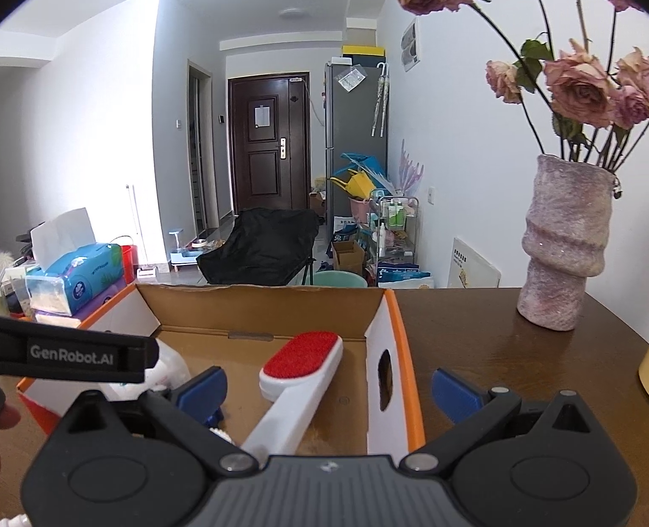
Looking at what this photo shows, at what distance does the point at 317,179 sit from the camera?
4.424 m

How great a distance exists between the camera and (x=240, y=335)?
372 mm

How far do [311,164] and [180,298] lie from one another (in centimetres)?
429.7

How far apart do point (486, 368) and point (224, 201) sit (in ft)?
14.396

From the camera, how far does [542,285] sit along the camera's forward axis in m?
0.370

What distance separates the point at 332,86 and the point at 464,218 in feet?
6.430

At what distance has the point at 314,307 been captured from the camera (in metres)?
0.354

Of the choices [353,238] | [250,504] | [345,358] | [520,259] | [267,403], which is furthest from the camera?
[353,238]

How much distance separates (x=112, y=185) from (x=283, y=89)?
109.69 inches

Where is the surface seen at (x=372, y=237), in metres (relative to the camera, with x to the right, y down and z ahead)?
(0.325, -0.182, 2.149)

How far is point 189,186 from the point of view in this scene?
311.5cm

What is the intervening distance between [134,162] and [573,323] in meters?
2.890

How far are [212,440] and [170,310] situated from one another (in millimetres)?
361

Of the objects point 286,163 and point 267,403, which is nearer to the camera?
point 267,403

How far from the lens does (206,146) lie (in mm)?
3621

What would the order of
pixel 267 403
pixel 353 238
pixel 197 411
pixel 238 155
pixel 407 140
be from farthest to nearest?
1. pixel 238 155
2. pixel 353 238
3. pixel 407 140
4. pixel 267 403
5. pixel 197 411

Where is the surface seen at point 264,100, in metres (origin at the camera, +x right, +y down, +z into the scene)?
(-0.861, -2.372, 4.057)

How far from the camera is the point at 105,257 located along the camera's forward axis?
14.49 inches

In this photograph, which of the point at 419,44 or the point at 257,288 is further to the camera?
the point at 419,44

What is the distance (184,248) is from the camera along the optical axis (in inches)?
107.60

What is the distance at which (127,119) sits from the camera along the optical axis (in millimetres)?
2088

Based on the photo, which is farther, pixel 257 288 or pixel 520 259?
pixel 520 259

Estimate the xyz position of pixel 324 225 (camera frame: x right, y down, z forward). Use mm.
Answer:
(2, -426, 3554)
